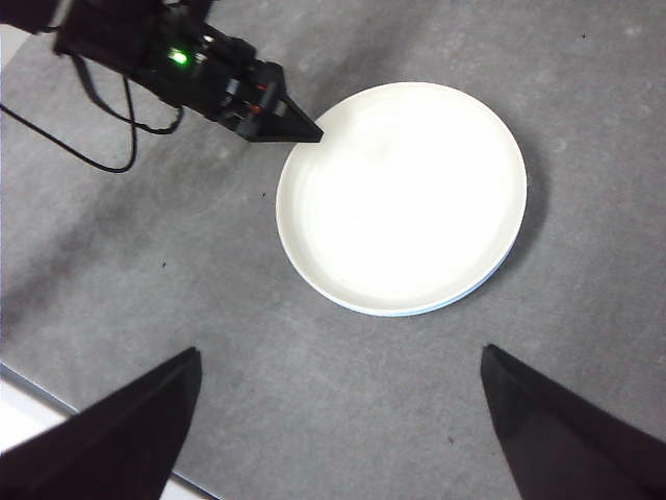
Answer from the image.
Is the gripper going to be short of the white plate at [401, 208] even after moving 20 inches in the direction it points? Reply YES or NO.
NO
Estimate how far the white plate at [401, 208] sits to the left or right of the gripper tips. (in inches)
2.1 inches right
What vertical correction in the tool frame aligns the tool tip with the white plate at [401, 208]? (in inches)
1.8 inches down
